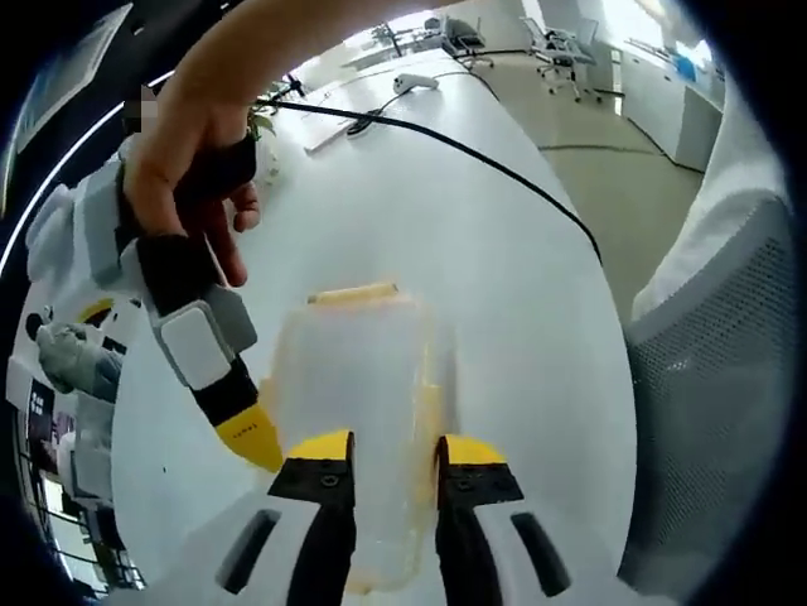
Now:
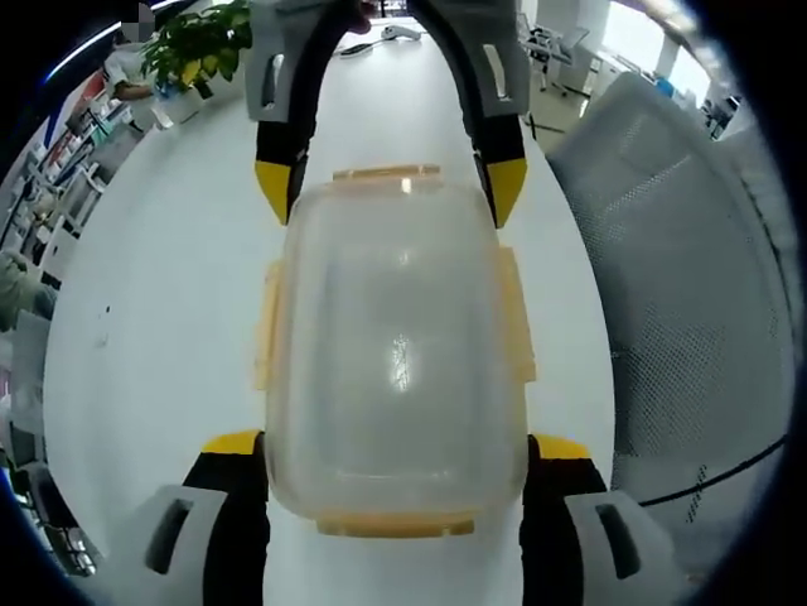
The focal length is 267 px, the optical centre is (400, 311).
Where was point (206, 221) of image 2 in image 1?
hidden
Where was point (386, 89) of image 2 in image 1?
[397, 212]
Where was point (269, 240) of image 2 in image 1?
hidden
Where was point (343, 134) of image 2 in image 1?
[343, 335]
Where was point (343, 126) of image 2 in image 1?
[343, 315]
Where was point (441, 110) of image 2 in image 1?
[474, 264]
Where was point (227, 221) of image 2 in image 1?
hidden
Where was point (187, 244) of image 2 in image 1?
[217, 450]
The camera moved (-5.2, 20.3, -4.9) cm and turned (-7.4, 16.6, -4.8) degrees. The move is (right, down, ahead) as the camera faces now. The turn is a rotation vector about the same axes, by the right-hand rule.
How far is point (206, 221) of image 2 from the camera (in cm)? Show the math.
Match in image 1: hidden, so can't triangulate
Depth ≈ 24.0 cm
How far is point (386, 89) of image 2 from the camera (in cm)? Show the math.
Match in image 1: (397, 212)
Lens distortion: too large to triangulate
Depth ≈ 32.0 cm
